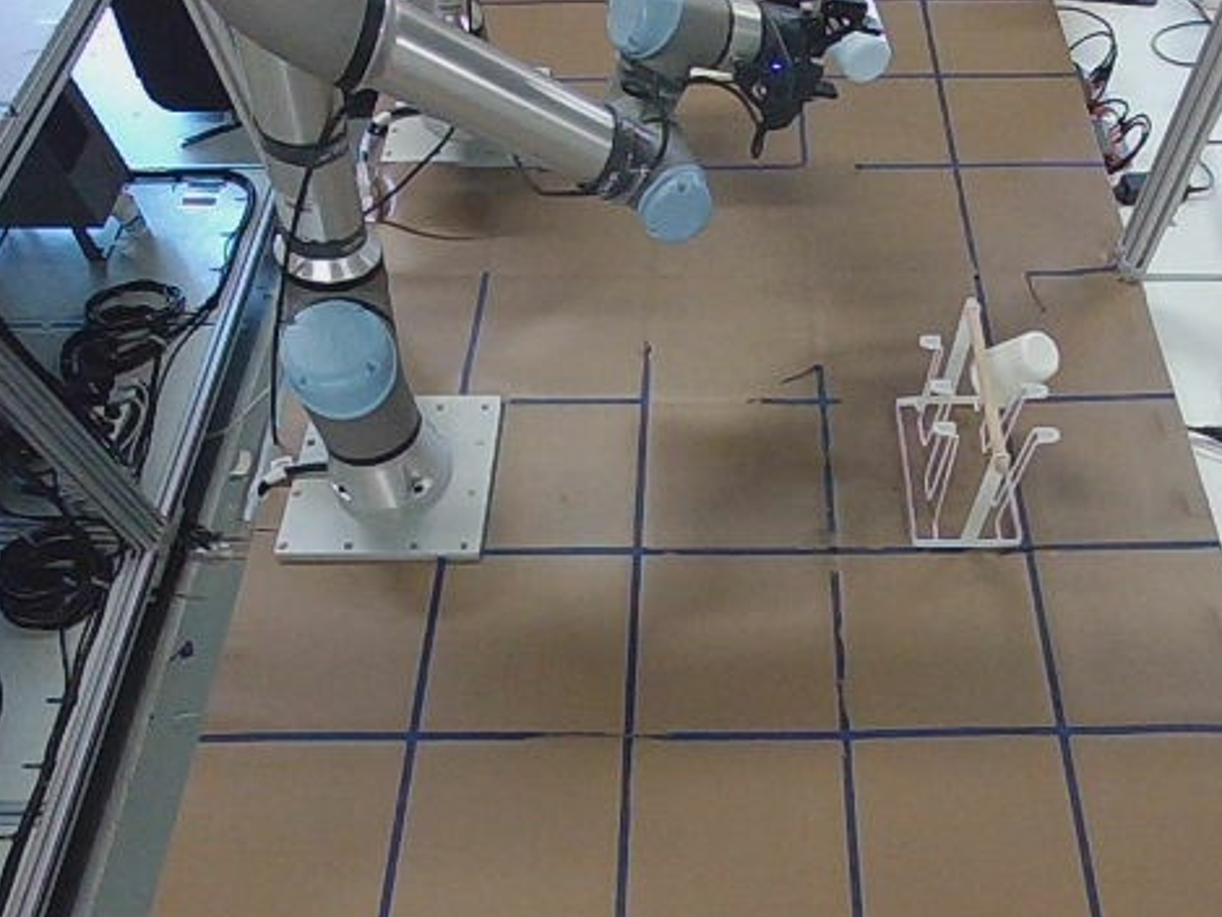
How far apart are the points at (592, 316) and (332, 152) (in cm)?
46.9
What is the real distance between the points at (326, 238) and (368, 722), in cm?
52.7
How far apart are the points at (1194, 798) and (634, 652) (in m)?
0.63
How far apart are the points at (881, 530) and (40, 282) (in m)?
2.29
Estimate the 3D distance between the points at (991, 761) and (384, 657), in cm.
69.7
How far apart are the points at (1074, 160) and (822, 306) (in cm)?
52.8
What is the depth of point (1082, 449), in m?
1.25
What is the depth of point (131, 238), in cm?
242.2
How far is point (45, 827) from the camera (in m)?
1.69
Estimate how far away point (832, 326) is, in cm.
136.1
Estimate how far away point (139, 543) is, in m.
1.96
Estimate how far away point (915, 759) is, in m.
1.05
